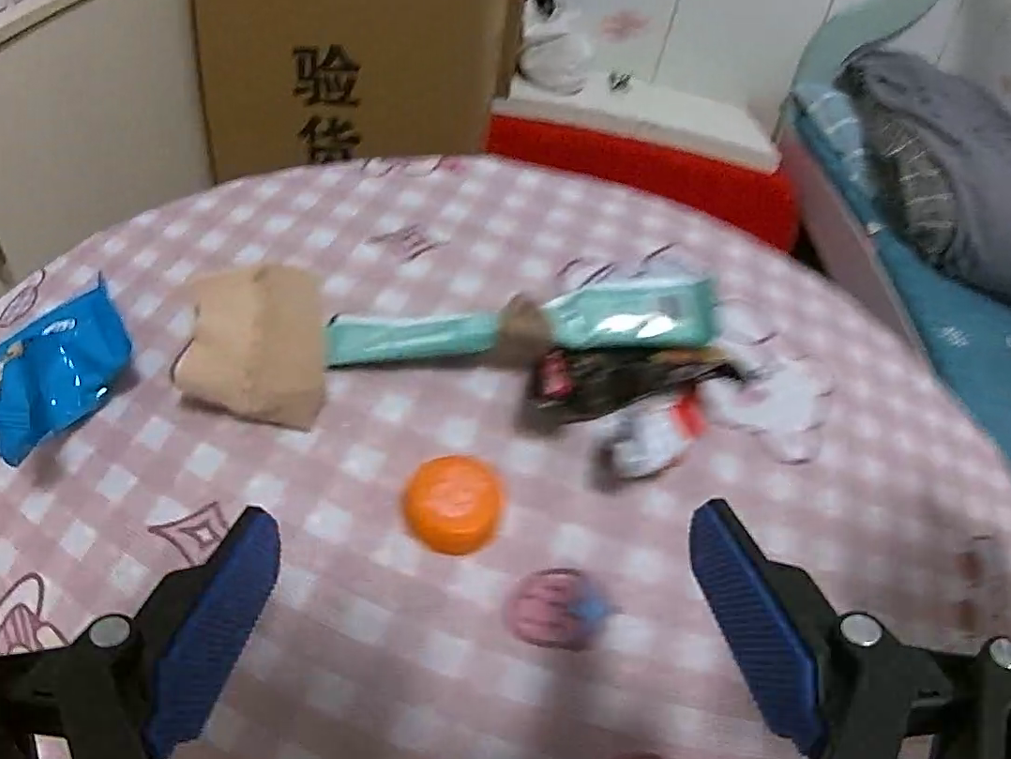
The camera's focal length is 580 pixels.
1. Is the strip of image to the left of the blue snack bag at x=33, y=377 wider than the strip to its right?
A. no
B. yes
A
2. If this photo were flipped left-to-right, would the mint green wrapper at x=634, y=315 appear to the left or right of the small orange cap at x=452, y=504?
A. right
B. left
B
